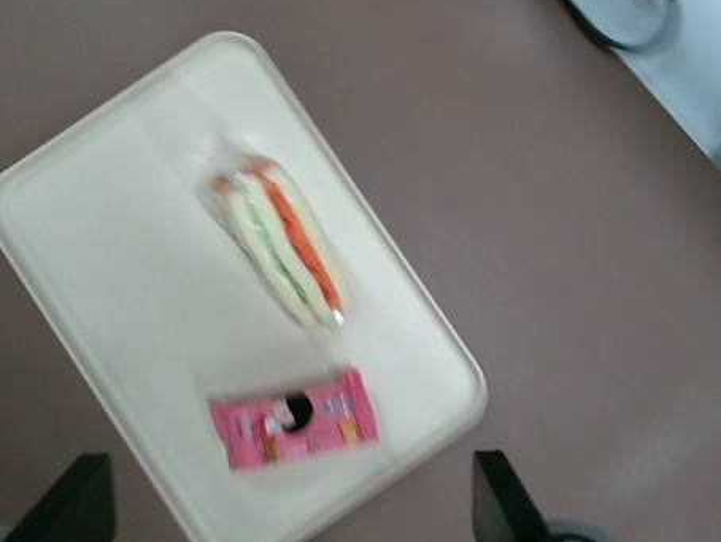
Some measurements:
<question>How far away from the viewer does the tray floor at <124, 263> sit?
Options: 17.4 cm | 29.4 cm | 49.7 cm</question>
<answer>49.7 cm</answer>
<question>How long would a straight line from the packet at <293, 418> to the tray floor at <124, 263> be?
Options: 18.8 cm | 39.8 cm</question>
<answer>18.8 cm</answer>
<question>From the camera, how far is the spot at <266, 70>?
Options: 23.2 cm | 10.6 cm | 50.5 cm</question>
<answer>50.5 cm</answer>
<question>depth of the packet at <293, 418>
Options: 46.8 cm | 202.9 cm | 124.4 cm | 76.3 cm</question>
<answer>46.8 cm</answer>
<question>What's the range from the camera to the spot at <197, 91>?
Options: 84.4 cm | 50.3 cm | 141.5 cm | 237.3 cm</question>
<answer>50.3 cm</answer>
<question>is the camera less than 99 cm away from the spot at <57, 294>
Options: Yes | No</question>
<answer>Yes</answer>
